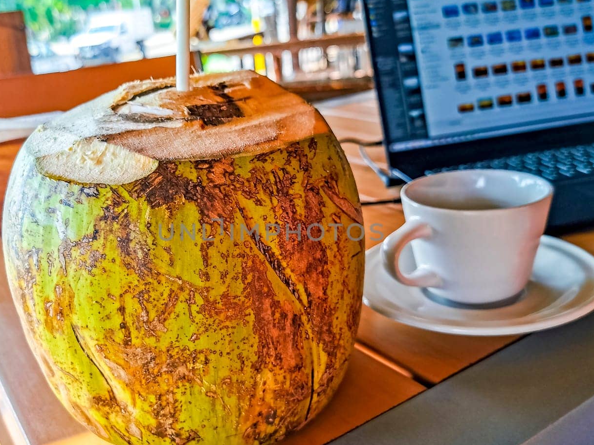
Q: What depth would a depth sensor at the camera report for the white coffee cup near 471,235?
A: Estimated at 40 centimeters.
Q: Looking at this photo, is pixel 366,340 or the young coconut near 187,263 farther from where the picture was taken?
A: The farther one is pixel 366,340.
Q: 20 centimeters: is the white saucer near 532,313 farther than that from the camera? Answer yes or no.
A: Yes
